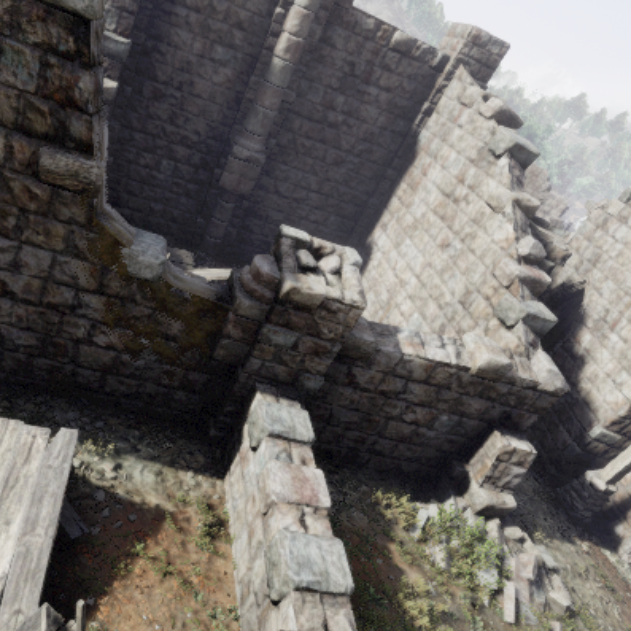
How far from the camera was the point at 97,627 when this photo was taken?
5100mm

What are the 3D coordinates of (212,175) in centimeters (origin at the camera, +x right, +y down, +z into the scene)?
(-326, -425, 1575)

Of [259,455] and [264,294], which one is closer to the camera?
[259,455]

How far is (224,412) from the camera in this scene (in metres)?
8.39

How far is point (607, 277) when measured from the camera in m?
15.3

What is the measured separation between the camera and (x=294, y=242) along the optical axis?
8098mm

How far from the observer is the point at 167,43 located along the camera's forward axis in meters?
13.9

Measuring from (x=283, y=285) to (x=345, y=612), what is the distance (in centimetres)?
420

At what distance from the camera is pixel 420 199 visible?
15.1 m

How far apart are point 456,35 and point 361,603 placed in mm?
14889

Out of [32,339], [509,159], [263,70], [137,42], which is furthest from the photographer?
[263,70]

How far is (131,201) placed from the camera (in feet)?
51.7

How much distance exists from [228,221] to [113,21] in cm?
609

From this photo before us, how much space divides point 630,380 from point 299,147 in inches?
423

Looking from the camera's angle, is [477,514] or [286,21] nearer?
[477,514]

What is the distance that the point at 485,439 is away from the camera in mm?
10307

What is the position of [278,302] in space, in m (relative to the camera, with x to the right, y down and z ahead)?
(-0.57, -0.17, 7.45)

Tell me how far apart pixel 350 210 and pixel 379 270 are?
278cm

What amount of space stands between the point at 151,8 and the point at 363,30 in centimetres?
563

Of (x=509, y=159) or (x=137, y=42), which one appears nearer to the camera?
(x=509, y=159)

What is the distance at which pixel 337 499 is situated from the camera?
9.06m

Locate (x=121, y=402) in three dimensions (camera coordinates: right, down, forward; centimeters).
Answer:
(-336, 151, 829)

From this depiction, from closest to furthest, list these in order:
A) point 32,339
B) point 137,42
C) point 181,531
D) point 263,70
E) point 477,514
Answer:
point 181,531, point 32,339, point 477,514, point 137,42, point 263,70
